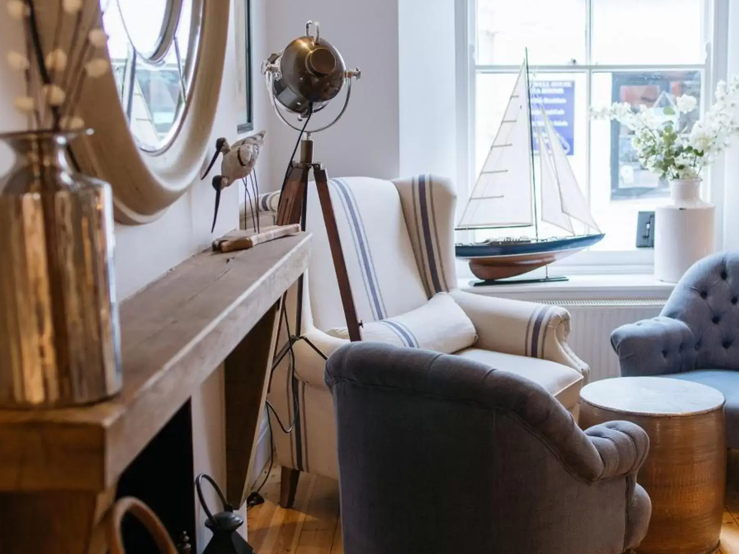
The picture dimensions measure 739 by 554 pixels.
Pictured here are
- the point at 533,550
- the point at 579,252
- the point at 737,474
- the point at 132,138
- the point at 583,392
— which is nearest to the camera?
the point at 132,138

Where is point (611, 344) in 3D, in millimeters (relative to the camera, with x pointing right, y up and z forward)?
(886, -247, 4194)

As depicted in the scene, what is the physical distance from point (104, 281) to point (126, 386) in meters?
0.12

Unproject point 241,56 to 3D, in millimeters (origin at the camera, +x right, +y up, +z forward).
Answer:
(-445, 770, 4050)

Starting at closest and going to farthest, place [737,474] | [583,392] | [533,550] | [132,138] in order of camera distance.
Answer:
[132,138], [533,550], [583,392], [737,474]

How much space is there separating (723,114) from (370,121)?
146cm

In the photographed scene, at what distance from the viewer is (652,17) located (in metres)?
5.11

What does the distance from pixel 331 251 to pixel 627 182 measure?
1973 millimetres

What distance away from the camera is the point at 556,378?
389 cm

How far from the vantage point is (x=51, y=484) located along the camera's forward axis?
1.21m

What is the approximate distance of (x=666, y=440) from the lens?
3361mm

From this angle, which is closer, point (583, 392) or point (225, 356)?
point (225, 356)

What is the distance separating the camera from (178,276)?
2.01 m

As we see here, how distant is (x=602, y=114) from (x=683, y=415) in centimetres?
193

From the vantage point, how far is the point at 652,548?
347 cm

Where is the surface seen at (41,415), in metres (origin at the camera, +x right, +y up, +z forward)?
(-0.34, -0.14, 1.22)

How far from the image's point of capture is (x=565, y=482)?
105 inches

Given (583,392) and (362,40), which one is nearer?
(583,392)

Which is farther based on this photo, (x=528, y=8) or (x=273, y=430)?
(x=528, y=8)

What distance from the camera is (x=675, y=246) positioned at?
15.7 feet

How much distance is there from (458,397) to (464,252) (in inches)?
86.4

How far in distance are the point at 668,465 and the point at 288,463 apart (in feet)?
4.24

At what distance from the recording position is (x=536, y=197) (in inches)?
188
